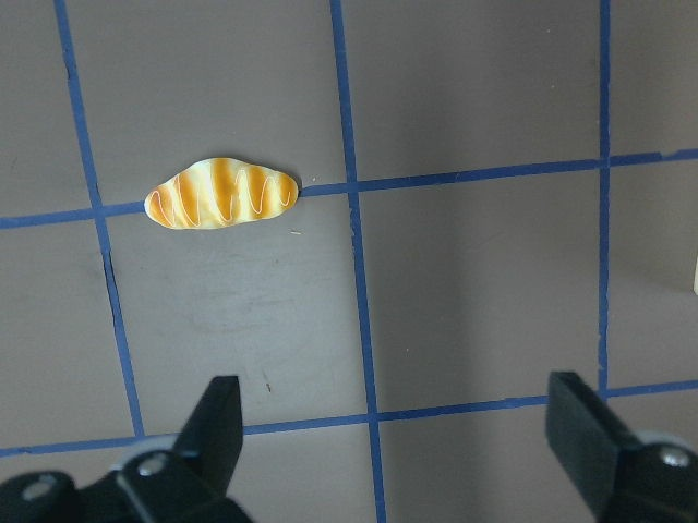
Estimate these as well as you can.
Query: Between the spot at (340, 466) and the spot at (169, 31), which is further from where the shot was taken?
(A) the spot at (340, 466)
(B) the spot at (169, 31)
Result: A
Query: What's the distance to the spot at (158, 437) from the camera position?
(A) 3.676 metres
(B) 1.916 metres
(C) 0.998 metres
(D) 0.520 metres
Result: D
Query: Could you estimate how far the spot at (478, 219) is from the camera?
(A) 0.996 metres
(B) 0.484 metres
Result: B
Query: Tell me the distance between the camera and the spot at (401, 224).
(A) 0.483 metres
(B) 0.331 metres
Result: A
